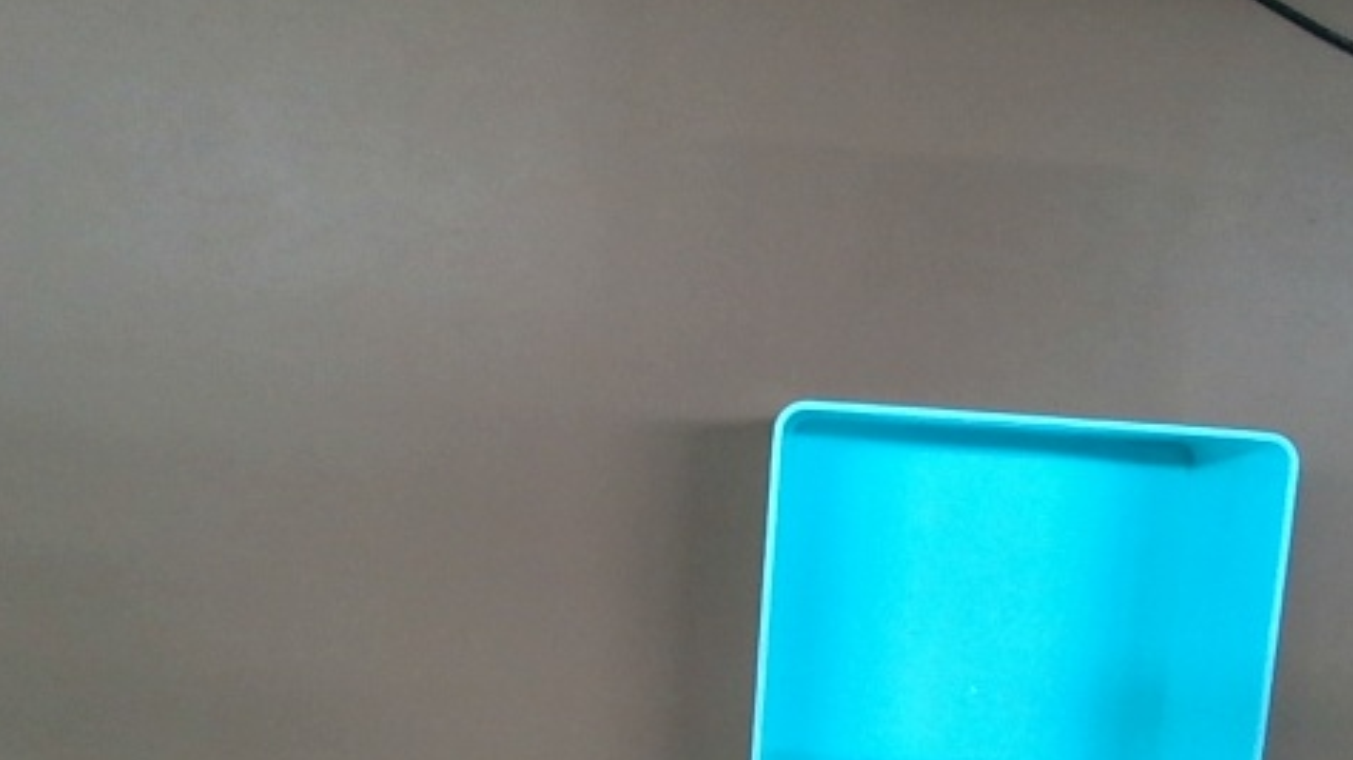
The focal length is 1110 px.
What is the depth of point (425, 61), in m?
0.588
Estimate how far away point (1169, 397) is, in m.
0.595
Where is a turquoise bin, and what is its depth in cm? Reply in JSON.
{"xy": [1024, 607], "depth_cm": 61.0}
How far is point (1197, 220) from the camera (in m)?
0.583
